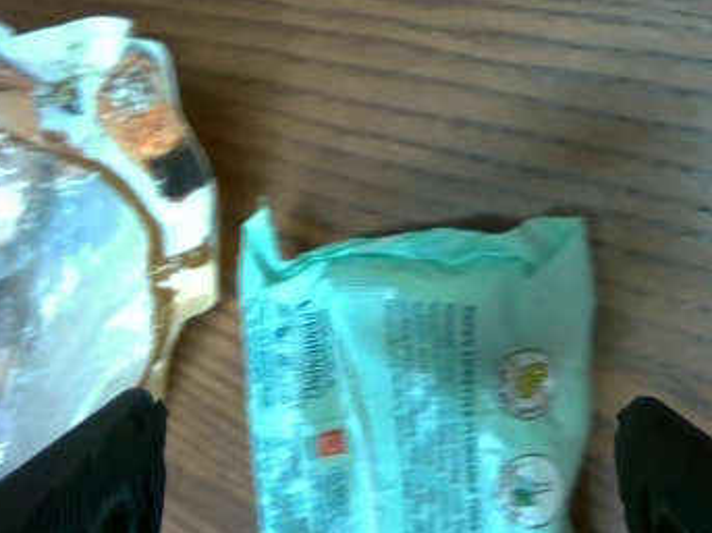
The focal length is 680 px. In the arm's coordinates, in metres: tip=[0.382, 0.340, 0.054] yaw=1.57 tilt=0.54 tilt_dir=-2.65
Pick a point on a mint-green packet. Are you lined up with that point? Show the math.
Mint-green packet: pixel (418, 330)
Where the gripper would land: (451, 379)
Offset right in the picture ≈ -0.006 m
Offset up in the picture ≈ 0.008 m
Picture right, in the arm's axes = (cos(yaw), sin(yaw)) = (cos(1.57), sin(1.57)) = (0.001, 1.000)
Picture up, in the arm's axes = (-sin(yaw), cos(yaw)) = (-1.000, 0.001)
Move = offset right × picture right + offset up × picture up = -0.006 × (0.001, 1.000) + 0.008 × (-1.000, 0.001) = (-0.008, -0.006) m
Goal = tip + move = (0.382, 0.340) + (-0.008, -0.006) = (0.374, 0.334) m
Length of the move = √((-0.008)² + (-0.006)²) = 0.010 m
Lined up (within 0.02 m)? 0.010 < 0.02, so yes
